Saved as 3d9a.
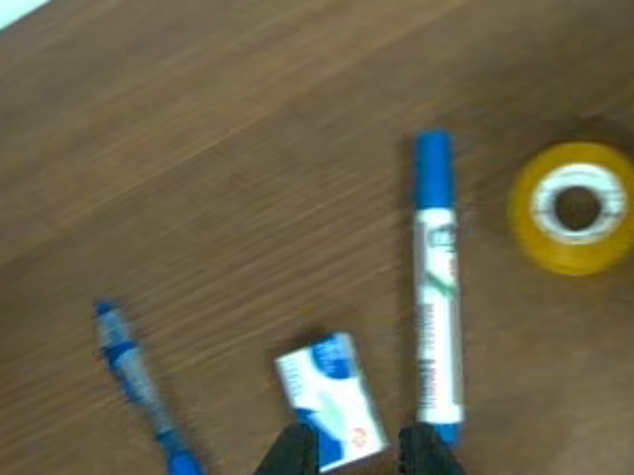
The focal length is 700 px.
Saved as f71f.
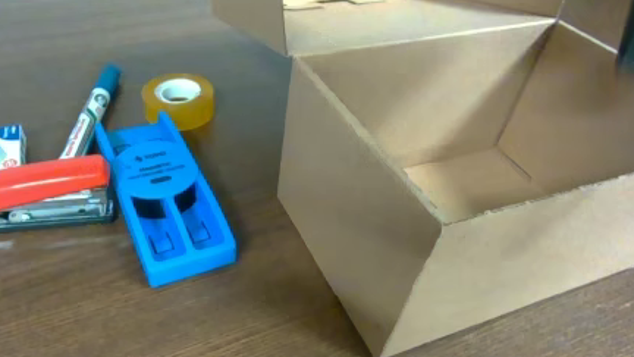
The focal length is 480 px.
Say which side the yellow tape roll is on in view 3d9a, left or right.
right
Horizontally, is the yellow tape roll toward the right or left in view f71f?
left
